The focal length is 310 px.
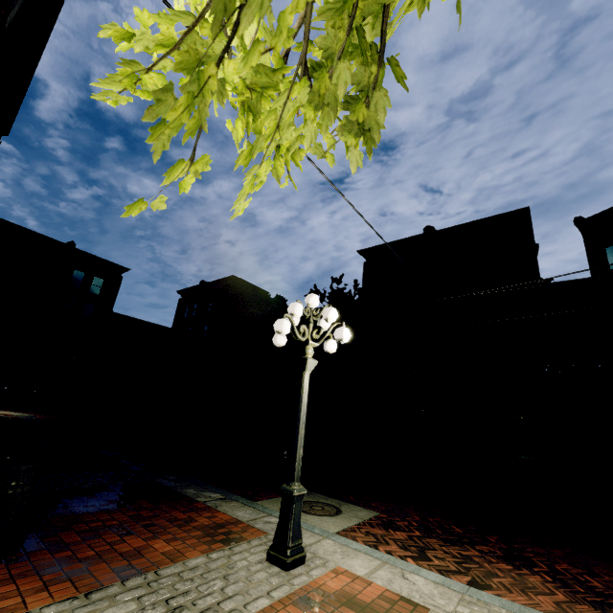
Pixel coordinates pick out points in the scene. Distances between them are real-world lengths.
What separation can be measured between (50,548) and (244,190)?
5.06 metres

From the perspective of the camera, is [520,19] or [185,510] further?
[520,19]

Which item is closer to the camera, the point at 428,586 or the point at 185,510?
the point at 428,586

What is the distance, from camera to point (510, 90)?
249ft

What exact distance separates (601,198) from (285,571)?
9451 cm

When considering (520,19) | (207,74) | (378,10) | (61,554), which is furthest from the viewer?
(520,19)

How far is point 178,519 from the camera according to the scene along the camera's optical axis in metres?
5.02

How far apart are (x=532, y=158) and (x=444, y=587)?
98114mm

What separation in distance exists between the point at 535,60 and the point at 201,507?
105 metres

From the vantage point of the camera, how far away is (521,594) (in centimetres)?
407

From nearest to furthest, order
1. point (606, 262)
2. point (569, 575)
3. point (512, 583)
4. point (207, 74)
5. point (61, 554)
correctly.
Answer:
point (207, 74), point (61, 554), point (512, 583), point (569, 575), point (606, 262)

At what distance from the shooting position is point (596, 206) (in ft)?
222

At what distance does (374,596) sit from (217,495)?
401 cm

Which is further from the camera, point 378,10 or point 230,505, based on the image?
point 230,505

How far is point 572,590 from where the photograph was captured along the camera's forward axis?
4324 millimetres

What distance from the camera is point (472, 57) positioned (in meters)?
78.5

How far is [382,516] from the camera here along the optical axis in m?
6.67

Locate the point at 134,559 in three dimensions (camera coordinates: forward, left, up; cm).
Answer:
(367, 206, -304)

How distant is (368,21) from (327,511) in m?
7.66

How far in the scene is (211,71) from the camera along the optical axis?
2.22ft

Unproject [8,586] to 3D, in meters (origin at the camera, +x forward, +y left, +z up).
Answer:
(2.95, 2.87, -2.70)

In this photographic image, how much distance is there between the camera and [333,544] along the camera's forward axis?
4.62m

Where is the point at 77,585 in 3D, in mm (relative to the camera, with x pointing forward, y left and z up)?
(3080, 2305, -2806)
